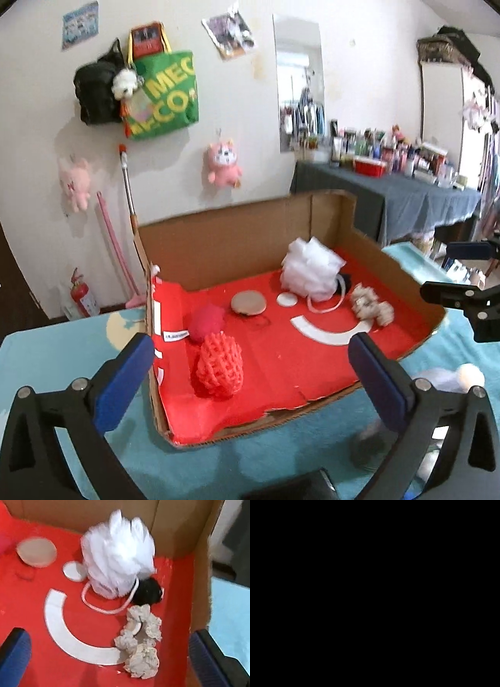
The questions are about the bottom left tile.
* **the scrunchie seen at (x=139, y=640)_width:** 4.5 centimeters
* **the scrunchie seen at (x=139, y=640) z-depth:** 25.6 centimeters
